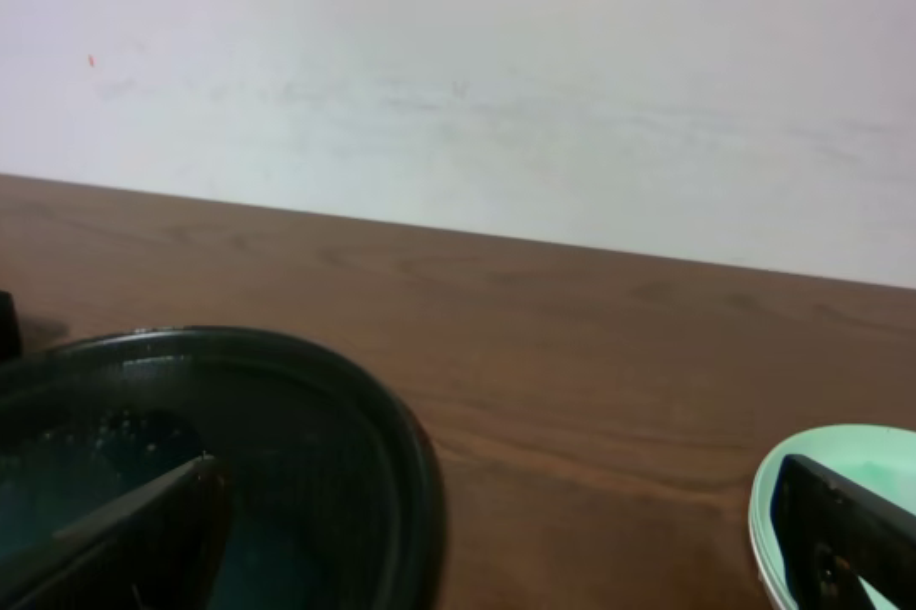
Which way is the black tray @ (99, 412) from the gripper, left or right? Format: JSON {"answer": "left"}
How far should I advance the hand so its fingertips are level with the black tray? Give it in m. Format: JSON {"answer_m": 0.219}
